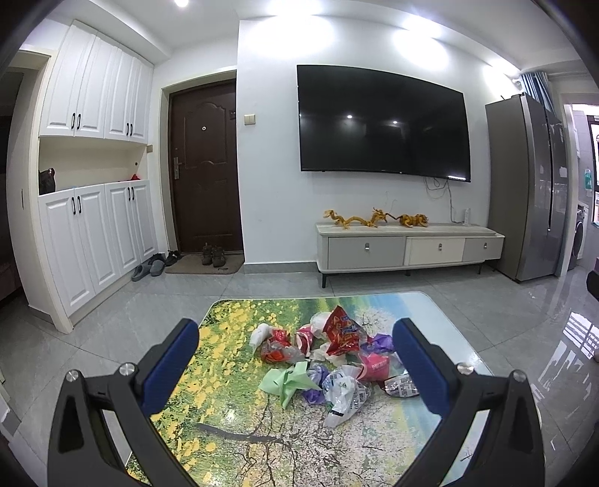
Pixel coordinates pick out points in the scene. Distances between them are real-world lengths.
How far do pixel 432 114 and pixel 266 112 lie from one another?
1.392 meters

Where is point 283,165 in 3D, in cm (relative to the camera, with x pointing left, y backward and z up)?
(9.6, -167.9, 67.3)

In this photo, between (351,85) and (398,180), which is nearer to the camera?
(351,85)

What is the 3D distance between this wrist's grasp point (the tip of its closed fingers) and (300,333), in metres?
0.307

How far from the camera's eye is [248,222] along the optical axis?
1832 mm

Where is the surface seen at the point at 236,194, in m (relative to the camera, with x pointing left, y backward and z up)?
(0.643, -2.337, 0.621)

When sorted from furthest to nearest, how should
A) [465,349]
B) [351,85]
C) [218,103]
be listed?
[218,103] > [351,85] > [465,349]

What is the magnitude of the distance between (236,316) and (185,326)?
45.9 cm

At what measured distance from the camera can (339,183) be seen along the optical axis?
67.29 inches

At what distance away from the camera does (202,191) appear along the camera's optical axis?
234.3 cm

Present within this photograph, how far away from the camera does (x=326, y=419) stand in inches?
9.92

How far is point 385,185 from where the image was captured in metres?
1.706

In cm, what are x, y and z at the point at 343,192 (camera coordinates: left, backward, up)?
(-36.7, -173.0, 47.0)

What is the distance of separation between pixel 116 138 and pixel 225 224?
1.527 metres

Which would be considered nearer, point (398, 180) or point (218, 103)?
point (398, 180)

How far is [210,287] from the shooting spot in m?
1.712

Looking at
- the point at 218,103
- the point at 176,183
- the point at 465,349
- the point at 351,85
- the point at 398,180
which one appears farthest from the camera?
the point at 176,183

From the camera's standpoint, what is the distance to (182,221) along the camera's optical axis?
2.443 m

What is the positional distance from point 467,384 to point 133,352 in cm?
137.5

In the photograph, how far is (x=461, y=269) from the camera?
179.2 cm

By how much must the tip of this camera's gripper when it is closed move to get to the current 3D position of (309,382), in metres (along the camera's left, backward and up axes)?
(-0.017, -0.147, -0.142)

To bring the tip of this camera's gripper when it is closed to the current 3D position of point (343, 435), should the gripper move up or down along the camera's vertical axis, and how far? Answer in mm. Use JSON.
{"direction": "down", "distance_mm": 209}

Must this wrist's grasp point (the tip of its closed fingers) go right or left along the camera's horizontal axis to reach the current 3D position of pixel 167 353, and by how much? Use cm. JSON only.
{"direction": "left", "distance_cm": 5.1}

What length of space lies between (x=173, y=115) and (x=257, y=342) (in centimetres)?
280.5

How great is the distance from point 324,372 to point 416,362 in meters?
0.279

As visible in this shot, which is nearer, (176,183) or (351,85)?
(351,85)

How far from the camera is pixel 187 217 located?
2.431m
